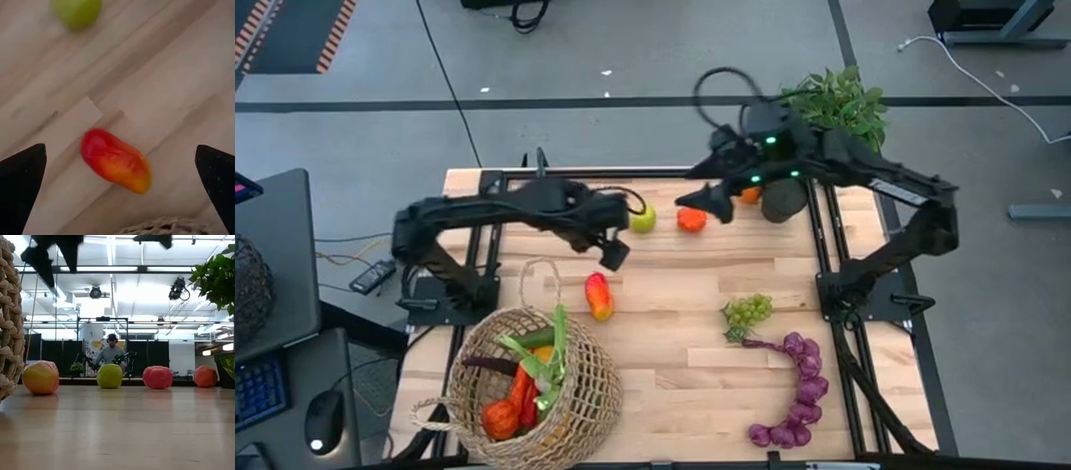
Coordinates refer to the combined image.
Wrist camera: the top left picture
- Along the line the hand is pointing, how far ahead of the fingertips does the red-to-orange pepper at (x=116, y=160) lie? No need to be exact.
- 15 cm in the pointing direction.
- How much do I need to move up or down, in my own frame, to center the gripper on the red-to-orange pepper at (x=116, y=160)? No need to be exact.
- 10 cm down relative to the gripper axis.
